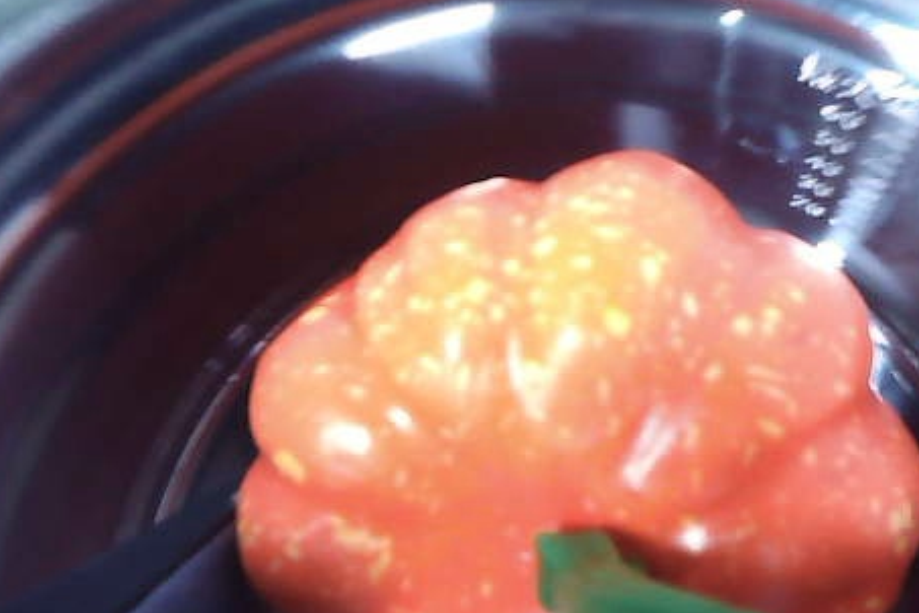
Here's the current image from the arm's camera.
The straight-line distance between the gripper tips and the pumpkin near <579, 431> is 0.05 m.
